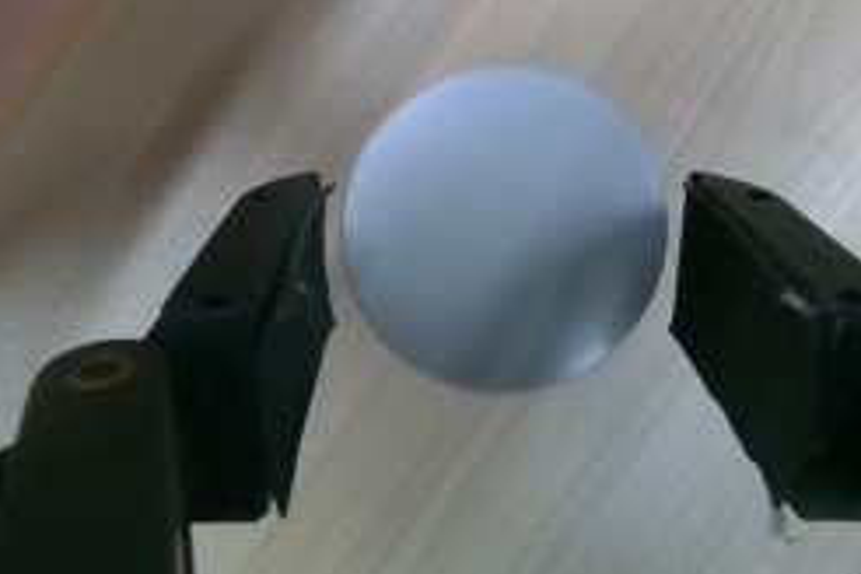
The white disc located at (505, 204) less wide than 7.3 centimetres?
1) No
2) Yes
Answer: 2
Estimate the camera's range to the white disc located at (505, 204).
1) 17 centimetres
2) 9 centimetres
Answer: 2
